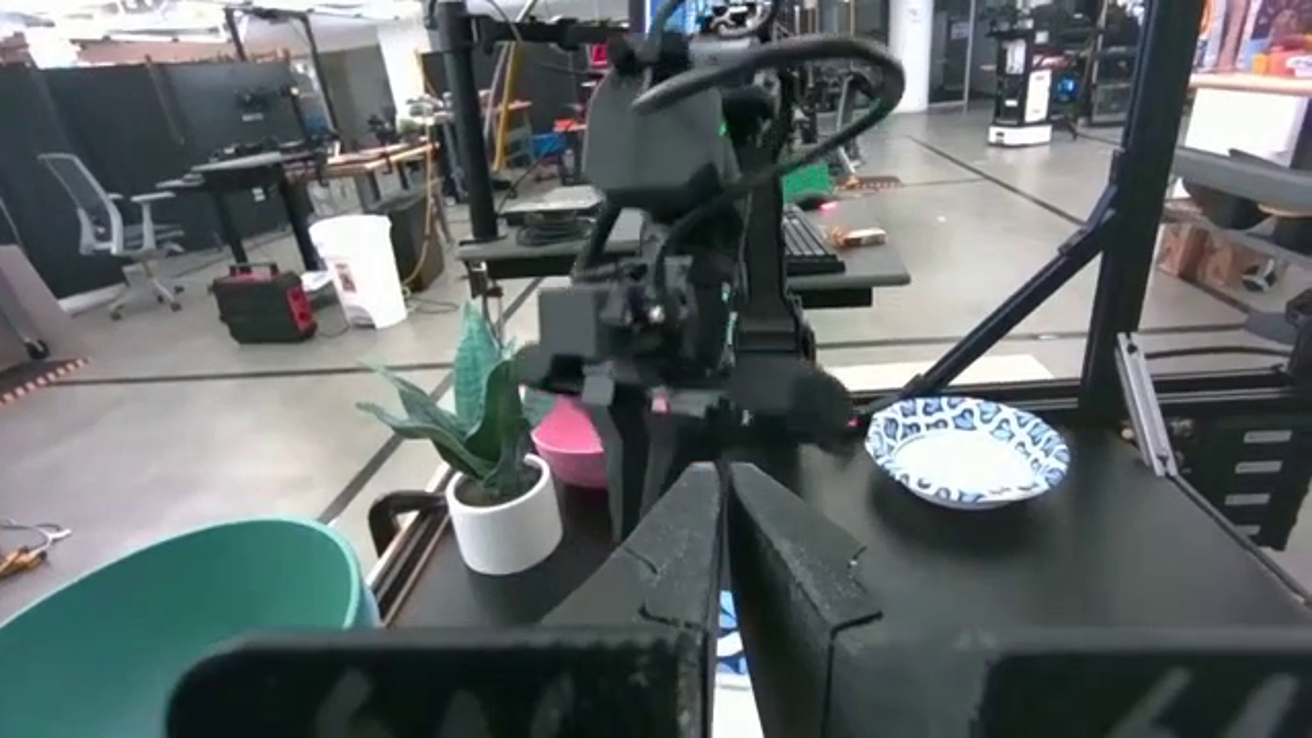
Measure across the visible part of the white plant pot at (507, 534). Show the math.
Physical size: about 9.4 cm
Edges: (455, 532), (556, 504)
Size in the image = sqrt((556 - 455)^2 + (532 - 504)^2) = 105 px
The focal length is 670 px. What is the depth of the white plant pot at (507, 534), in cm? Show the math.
Distance = focal length * physical size / size in the image = 670 * 9.4 / 105 = 60.0 cm
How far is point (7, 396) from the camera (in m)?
3.461
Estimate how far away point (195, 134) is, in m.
4.157
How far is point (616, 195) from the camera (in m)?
0.278
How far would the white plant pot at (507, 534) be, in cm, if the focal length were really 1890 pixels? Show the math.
Distance = focal length * physical size / size in the image = 1890 * 9.4 / 105 = 169.2 cm
